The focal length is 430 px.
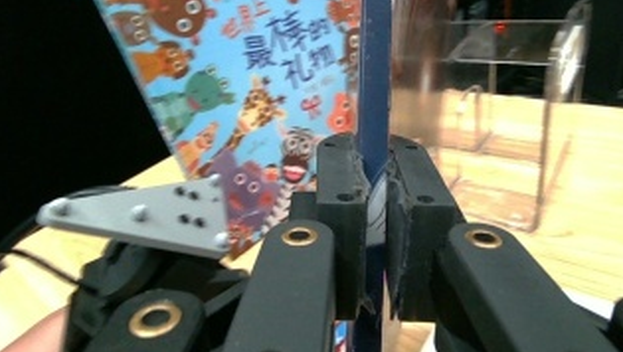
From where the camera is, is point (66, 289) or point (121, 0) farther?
point (66, 289)

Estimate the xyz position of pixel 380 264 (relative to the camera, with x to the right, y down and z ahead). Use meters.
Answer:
(0.014, 0.018, 0.086)

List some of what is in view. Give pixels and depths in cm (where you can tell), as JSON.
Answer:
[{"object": "clear acrylic holder", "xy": [507, 117]}, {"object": "thin magazine", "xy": [374, 68], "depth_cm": 8.0}]

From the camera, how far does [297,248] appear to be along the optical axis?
6.6 cm

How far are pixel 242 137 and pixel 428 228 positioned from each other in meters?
0.296

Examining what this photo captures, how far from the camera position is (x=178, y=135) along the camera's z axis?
32.0 centimetres

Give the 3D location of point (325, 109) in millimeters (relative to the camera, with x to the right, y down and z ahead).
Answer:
(14, -64, 413)

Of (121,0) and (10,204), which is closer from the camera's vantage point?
(121,0)

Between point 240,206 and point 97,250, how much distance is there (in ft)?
0.532

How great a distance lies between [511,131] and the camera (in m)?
0.456

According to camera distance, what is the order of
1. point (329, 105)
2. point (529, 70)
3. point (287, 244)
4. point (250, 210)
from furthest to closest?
point (529, 70) → point (329, 105) → point (250, 210) → point (287, 244)

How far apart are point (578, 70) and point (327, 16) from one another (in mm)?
223

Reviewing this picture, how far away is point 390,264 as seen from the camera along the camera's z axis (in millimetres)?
83

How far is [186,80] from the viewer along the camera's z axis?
319mm

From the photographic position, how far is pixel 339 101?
42.6 centimetres

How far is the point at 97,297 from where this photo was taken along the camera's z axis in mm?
191

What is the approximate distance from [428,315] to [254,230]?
0.305 m

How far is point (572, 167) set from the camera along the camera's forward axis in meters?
0.383
